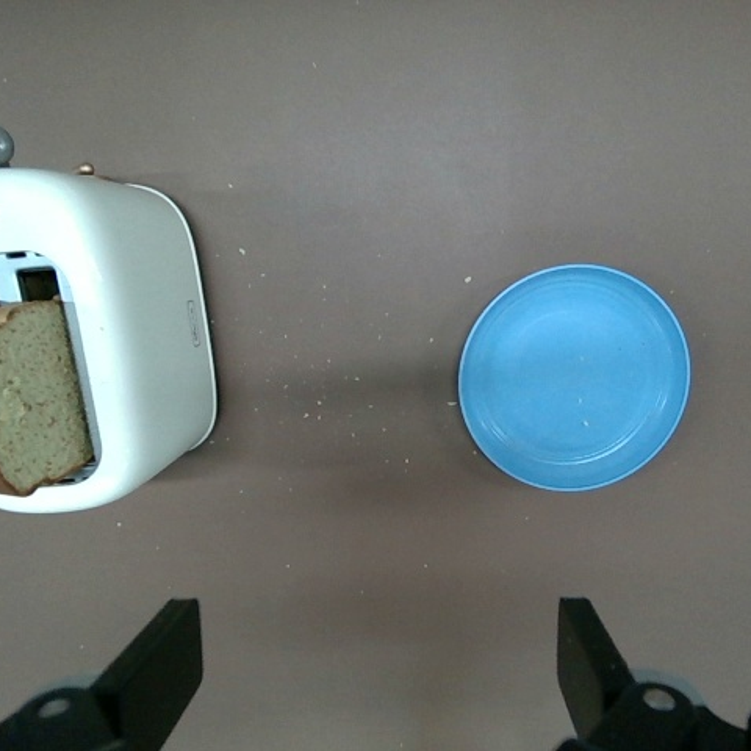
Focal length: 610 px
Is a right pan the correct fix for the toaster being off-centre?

no

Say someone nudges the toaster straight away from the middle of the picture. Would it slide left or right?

left

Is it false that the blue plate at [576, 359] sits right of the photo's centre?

no

